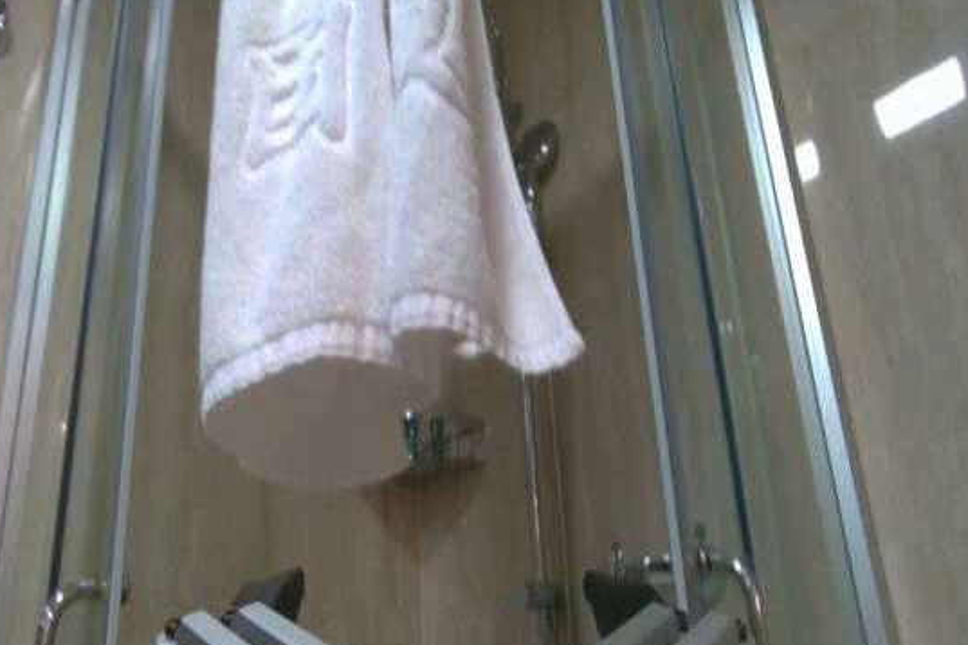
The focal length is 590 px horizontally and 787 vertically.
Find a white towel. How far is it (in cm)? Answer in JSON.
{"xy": [370, 244], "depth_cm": 34.8}
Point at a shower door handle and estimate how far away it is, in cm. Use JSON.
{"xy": [82, 590], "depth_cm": 53.0}
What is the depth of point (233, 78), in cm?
41.4
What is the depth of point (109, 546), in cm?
53.9
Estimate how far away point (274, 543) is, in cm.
115.9
